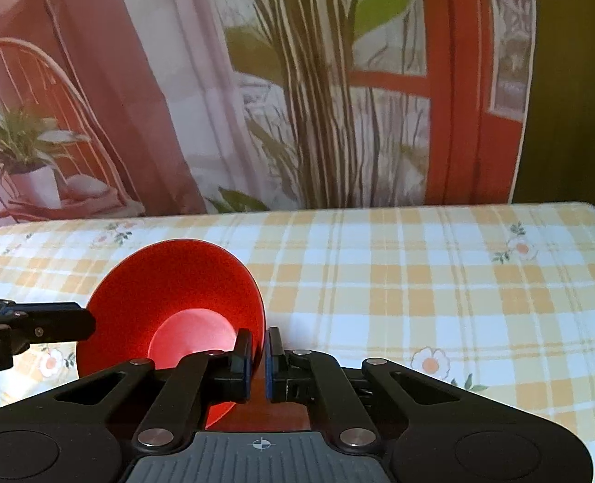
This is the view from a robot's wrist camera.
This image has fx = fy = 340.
The table at (458,284) vs the point at (102,80): is the first one nearer the camera? Answer yes or no.
Yes
Compare the depth of the point at (517,256) and the point at (546,188). Which is farther?
The point at (546,188)
Estimate depth: the point at (25,122). (Unit: cm)
~38.1cm
What distance is the point at (439,341) from the camera at in cm?
~21.8cm
What's the distance from my viewpoint to the point at (268,235) in cm?
~32.6cm
What's the depth of the point at (375,263) in this frame in cm?
~27.9cm
how far apart the table at (458,284) and the point at (546,188)
(Unit: cm)
~20.2cm
